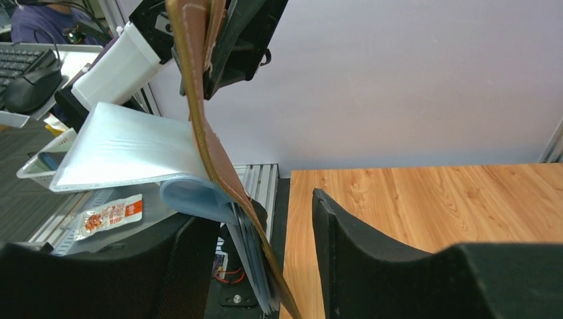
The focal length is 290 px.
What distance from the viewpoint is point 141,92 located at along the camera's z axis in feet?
2.28

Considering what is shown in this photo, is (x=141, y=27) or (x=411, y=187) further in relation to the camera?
(x=411, y=187)

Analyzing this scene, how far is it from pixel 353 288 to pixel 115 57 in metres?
0.37

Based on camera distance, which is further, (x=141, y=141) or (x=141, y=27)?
(x=141, y=27)

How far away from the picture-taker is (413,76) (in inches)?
25.40

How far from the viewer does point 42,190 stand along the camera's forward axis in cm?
222.0

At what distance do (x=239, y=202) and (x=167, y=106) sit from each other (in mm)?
696

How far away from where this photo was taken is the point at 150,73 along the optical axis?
0.34m

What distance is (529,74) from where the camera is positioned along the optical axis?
628mm

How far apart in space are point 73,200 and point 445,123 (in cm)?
101.6

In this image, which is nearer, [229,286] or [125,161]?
[125,161]

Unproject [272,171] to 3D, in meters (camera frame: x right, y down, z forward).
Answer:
(-0.018, 0.039, 0.802)

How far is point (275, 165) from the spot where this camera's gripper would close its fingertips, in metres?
0.67

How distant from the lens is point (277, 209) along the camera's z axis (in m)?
0.70

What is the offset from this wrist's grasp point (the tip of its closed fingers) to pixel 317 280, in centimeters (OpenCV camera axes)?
(7.8, 20.9, 38.2)

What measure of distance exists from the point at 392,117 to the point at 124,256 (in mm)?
731

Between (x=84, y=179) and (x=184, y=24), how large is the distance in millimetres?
59

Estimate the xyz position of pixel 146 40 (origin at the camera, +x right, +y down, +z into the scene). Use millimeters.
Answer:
(-142, -125, 304)

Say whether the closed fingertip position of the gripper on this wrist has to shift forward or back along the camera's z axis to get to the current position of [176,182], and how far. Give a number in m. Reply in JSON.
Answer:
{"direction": "back", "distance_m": 0.045}

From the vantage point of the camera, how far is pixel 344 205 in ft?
2.21

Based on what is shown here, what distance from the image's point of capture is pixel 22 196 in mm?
2183

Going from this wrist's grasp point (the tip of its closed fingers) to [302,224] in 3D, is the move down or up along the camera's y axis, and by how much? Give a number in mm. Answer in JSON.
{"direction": "down", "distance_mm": 131}

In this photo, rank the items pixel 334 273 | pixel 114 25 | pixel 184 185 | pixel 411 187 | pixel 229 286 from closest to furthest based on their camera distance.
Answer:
pixel 334 273
pixel 184 185
pixel 229 286
pixel 114 25
pixel 411 187

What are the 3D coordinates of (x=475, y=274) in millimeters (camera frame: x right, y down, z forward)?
(22, 13, 32)

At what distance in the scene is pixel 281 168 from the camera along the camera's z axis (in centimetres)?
83.1

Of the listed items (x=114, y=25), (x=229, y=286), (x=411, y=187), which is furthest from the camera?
(x=411, y=187)

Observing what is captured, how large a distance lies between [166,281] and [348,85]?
25.89 inches
